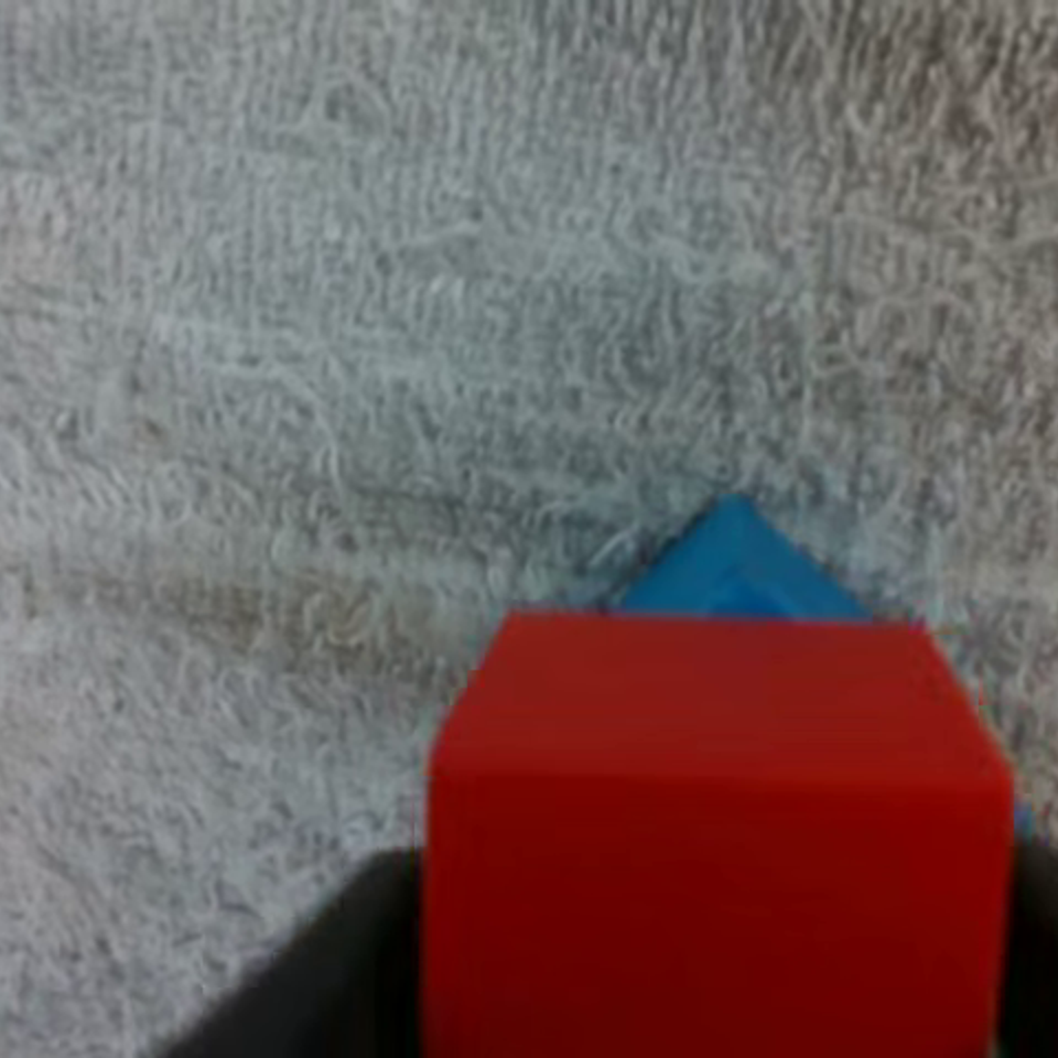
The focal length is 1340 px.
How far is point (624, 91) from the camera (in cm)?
14.5
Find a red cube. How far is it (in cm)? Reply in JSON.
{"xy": [721, 836], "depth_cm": 8.6}
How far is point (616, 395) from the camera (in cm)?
15.6
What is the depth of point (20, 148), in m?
0.149
